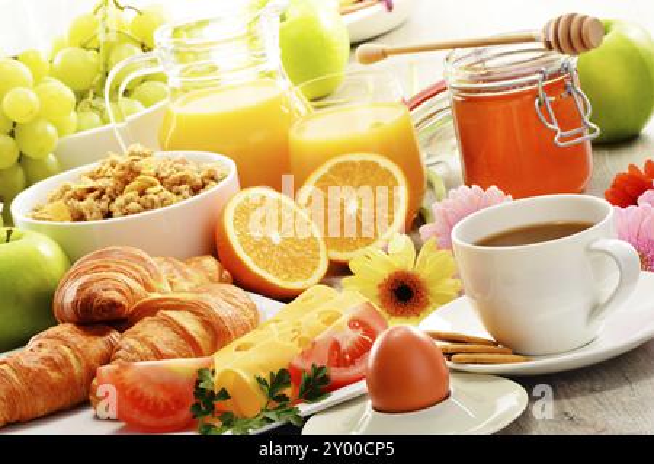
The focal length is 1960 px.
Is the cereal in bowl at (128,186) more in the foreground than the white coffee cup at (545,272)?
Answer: no
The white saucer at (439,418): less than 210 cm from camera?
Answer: yes
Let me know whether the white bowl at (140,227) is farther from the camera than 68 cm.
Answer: yes
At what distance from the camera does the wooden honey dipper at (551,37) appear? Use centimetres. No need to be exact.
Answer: Around 122 cm.
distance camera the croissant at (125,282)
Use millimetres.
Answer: Roughly 1157 mm.
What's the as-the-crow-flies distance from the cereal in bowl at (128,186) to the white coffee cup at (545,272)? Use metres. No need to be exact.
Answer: Around 0.34 m, point to point.
